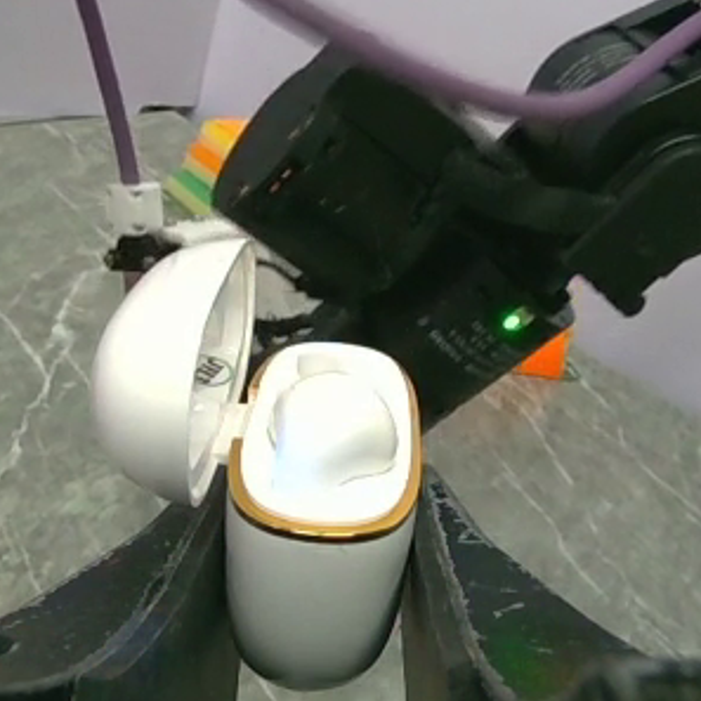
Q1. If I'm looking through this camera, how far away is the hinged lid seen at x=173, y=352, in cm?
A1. about 13.1 centimetres

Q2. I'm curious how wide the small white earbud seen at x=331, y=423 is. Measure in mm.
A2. about 16 millimetres

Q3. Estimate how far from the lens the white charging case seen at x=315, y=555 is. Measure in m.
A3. about 0.111 metres

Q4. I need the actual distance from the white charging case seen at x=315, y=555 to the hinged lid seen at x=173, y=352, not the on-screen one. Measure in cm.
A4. about 3.8 centimetres

